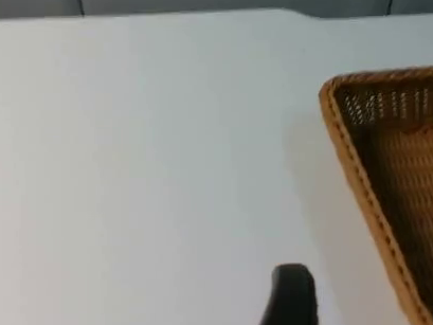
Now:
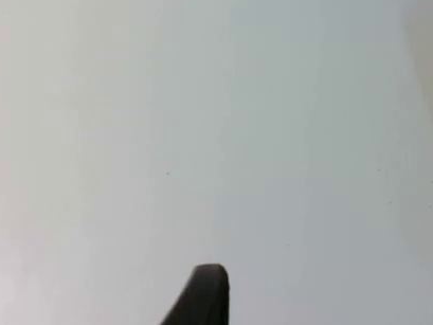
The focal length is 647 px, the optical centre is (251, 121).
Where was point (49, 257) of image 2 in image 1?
out of view
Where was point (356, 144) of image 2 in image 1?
[245, 273]
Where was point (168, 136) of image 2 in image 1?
[57, 278]
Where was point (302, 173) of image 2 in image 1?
[193, 308]
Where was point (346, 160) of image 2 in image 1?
[236, 291]
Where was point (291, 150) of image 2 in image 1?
[182, 285]
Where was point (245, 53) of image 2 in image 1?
[134, 183]
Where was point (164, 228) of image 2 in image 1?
out of view
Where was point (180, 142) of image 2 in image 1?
[69, 284]
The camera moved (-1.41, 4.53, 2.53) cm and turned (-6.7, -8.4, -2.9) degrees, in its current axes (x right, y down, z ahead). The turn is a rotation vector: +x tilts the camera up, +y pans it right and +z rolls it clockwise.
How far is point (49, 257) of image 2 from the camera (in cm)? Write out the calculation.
Match in image 1: out of view, so can't triangulate
Estimated depth ≈ 45.7 cm
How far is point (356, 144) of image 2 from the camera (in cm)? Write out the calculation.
Match in image 1: (245, 273)
Lens distortion: small
With the camera's turn undone = (245, 273) rotated by (6.7, 8.4, 2.9) degrees = (334, 198)
Shift in y = 198 − 144 = 54 px
Pixels from centre = 198 − 121 = 77 px
Depth = (focal length × move down − pixels from centre × move ahead) ÷ shift = (647 × 4.53 − 77 × 2.53) ÷ 54 = (2930.91 − 194.81) ÷ 54 = 2736.1 ÷ 54 = 50.7 cm
